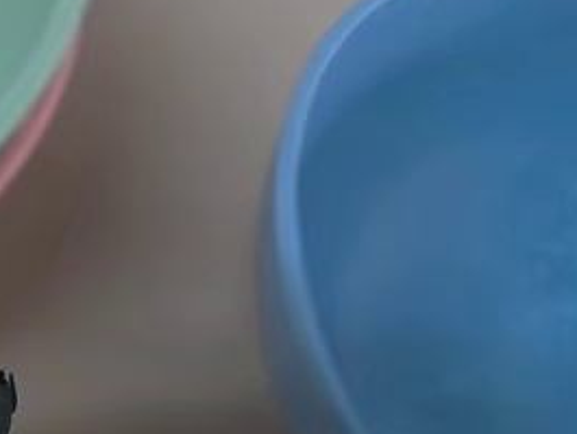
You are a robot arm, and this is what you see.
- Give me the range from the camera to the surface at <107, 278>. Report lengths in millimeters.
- 165 mm
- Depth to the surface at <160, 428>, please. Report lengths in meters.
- 0.154 m
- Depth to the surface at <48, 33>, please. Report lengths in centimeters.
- 11.9 cm
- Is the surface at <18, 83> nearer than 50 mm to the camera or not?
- no
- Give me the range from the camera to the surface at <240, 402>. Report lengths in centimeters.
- 16.3 cm
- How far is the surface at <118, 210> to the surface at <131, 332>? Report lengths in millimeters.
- 26 mm
